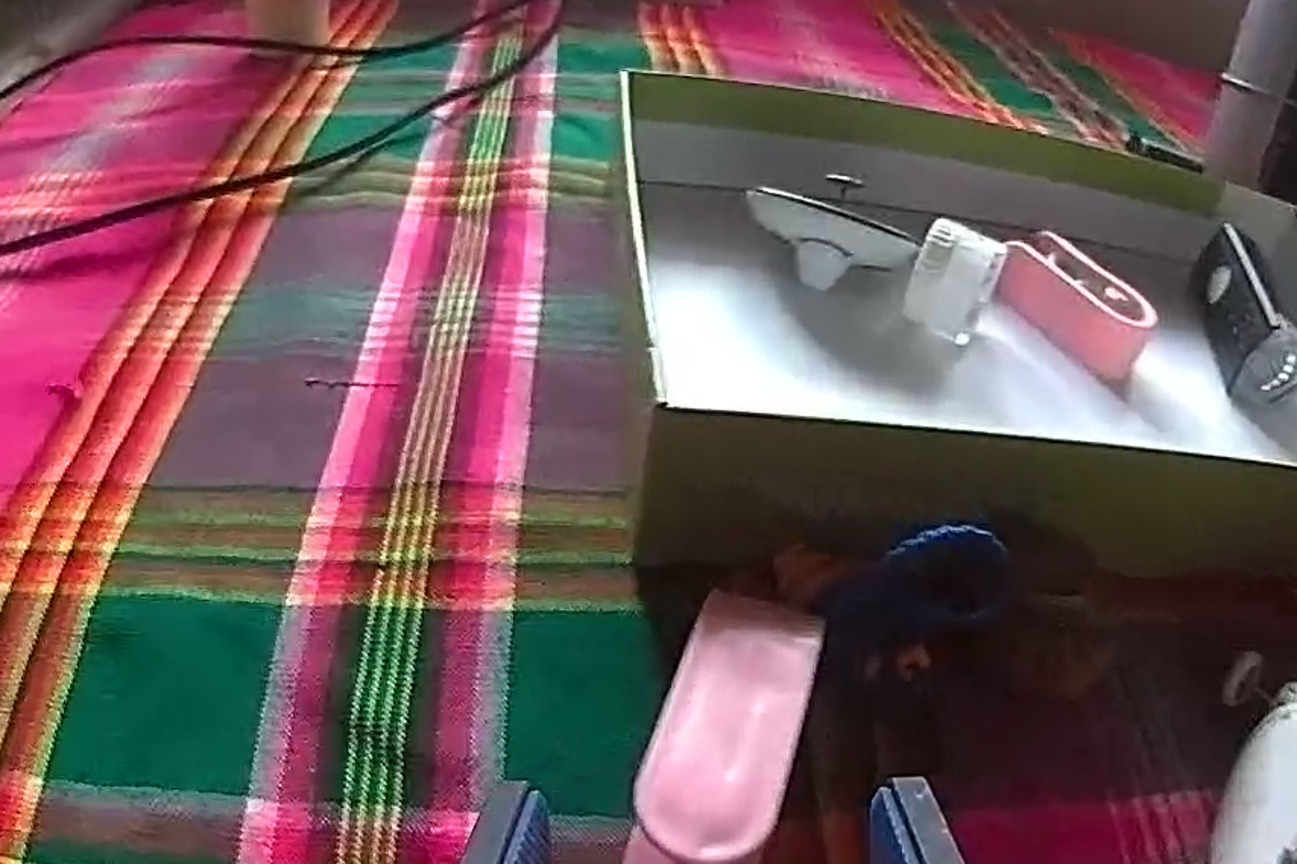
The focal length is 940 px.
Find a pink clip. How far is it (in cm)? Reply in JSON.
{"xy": [737, 702], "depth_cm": 12.2}
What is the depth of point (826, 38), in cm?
38.8
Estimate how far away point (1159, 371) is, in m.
0.234
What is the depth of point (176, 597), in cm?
14.2
